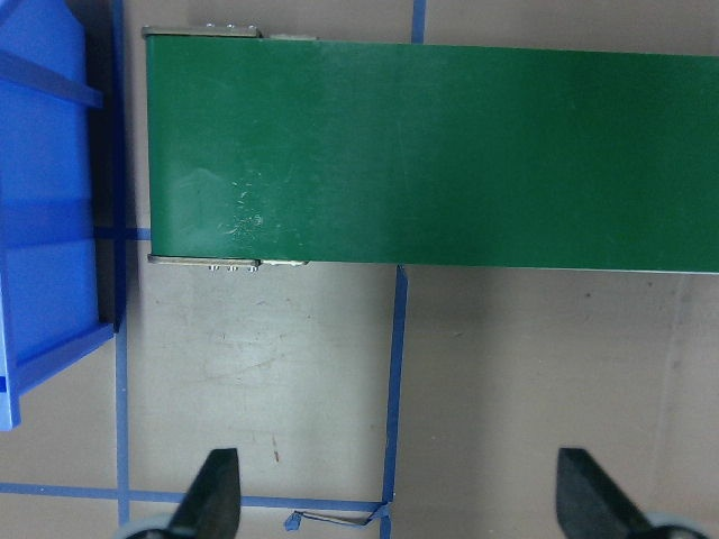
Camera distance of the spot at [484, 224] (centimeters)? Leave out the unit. 36.8
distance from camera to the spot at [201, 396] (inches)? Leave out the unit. 17.7
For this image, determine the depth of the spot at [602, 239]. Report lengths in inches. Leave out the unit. 14.4
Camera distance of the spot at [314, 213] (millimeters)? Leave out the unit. 367
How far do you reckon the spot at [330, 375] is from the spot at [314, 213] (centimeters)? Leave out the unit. 15.4
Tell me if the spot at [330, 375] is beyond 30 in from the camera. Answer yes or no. No.
